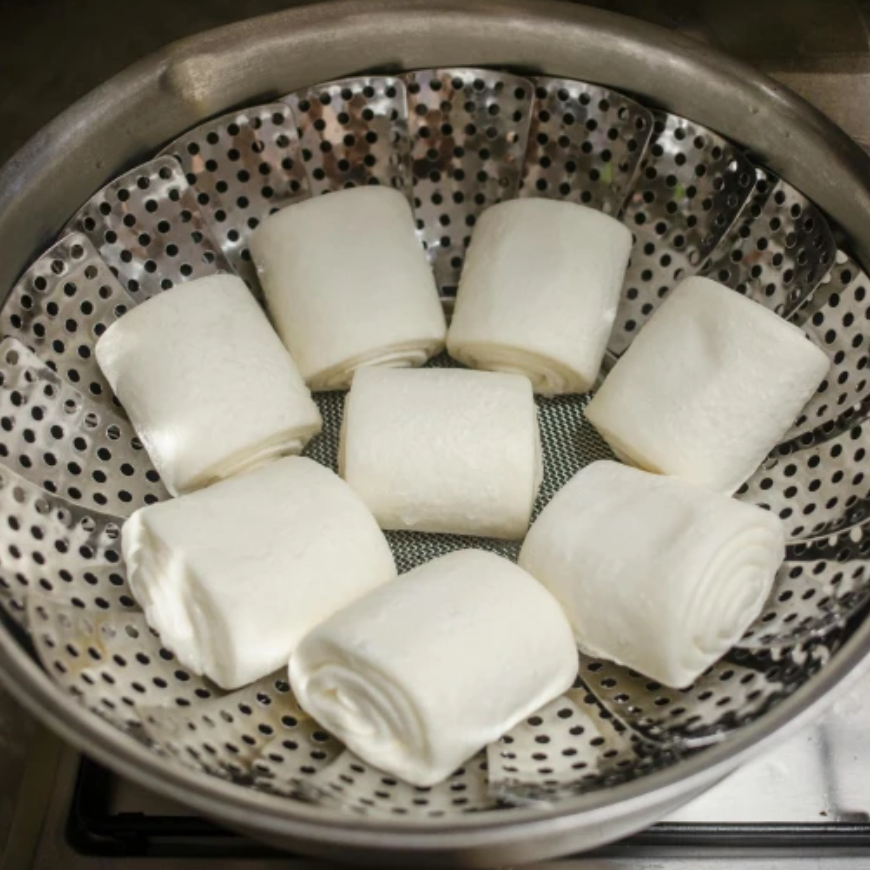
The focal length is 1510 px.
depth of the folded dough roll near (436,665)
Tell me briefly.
Roughly 35.0 centimeters from the viewpoint.

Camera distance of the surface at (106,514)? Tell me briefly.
39.6 centimeters from the camera.

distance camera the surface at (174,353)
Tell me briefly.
About 39.3 centimeters.

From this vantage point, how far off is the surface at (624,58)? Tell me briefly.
Roughly 41.3 centimeters from the viewpoint.

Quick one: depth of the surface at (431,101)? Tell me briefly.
42.5 centimeters or so.

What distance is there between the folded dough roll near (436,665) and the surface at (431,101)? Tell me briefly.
Around 16.4 centimeters.

